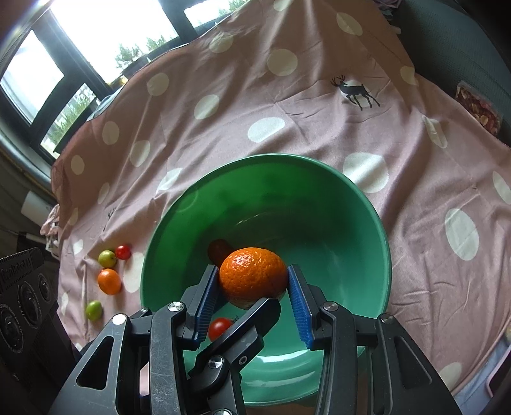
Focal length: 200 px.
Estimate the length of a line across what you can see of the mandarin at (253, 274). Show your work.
Real size ≈ 3.9 cm
Opposite edges: (221, 285), (285, 265)
Apparent size = √((285 − 221)² + (285 − 265)²) = 67 px
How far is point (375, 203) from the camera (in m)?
0.19
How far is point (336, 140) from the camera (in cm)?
24.7
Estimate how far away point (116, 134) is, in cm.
42.2
